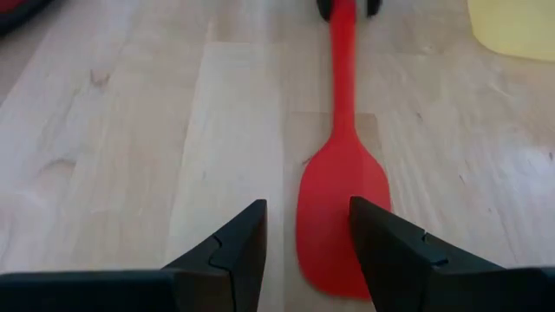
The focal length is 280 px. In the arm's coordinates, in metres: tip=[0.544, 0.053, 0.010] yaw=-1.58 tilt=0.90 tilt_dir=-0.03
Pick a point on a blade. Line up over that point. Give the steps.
Blade: pixel (342, 199)
Spot straight below the gripper: (303, 216)
Offset right in the image ≈ 0.017 m
Offset up in the image ≈ 0.006 m
Image right, in the arm's axes = (cos(yaw), sin(yaw)) = (cos(-1.58), sin(-1.58)) = (-0.009, -1.000)
Image up, in the arm's axes = (-sin(yaw), cos(yaw)) = (1.000, -0.009)
Move = offset right × image right + offset up × image up = 0.017 × (-0.009, -1.000) + 0.006 × (1.000, -0.009) = (0.006, -0.017) m
New position = tip + move = (0.544, 0.053) + (0.006, -0.017) = (0.550, 0.036) m
Length of the move = √(0.006² + (-0.017)²) = 0.018 m
Already lined up (within 0.02 m)? 0.018 < 0.02, so yes
